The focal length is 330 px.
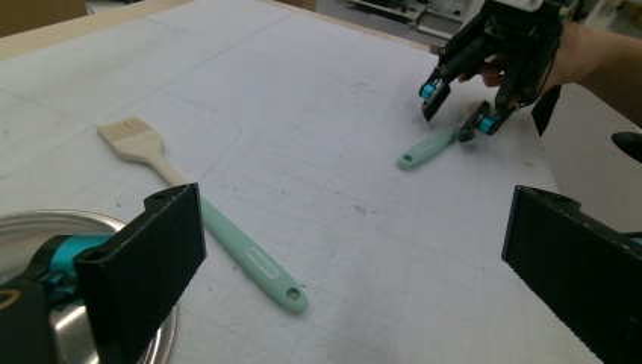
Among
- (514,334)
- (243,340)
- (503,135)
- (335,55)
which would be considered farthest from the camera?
(335,55)

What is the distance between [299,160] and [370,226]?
81 millimetres

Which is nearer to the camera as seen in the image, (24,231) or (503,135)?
(24,231)

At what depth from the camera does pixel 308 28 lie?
1.646 ft

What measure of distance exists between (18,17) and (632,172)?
288.0cm

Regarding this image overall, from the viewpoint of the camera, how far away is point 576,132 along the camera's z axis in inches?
74.02

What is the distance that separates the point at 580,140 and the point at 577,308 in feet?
7.36

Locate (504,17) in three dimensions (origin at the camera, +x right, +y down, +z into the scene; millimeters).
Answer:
(158, -141, 280)

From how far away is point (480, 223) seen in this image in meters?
0.25

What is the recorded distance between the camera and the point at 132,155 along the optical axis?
22.9cm

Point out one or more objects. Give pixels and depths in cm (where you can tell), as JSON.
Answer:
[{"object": "mint handle", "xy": [427, 147], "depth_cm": 30.0}, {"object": "brush", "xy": [205, 217]}]

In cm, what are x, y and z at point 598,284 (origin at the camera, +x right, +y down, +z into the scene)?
(5.6, 2.0, 6.5)

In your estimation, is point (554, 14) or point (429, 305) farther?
point (554, 14)

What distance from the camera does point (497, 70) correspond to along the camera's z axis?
1.166 feet

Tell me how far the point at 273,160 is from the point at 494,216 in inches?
7.10

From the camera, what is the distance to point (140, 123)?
25.5 centimetres

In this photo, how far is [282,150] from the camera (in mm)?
272

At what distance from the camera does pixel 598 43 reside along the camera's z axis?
1.032 ft
